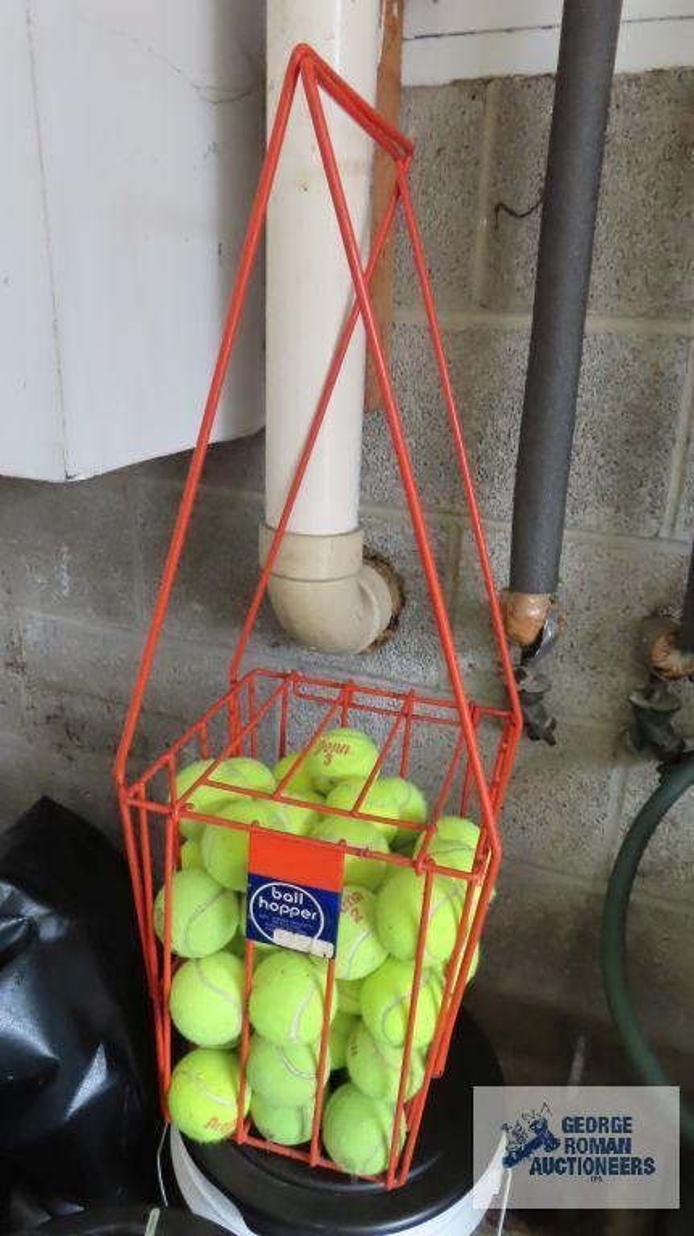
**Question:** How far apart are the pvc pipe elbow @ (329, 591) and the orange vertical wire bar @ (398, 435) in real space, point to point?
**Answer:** 264 mm

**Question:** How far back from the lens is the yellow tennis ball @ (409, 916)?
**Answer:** 712 mm

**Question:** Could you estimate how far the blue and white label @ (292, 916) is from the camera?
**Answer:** 706 mm

